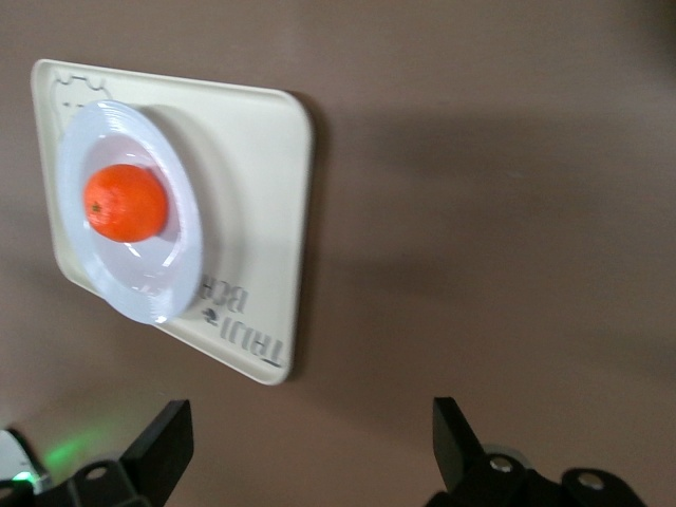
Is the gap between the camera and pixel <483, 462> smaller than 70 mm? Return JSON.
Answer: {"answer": false}
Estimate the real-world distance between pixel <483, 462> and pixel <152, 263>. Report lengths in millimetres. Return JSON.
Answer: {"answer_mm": 409}
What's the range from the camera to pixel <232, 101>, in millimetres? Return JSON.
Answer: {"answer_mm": 339}
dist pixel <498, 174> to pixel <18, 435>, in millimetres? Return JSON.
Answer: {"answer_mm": 1058}
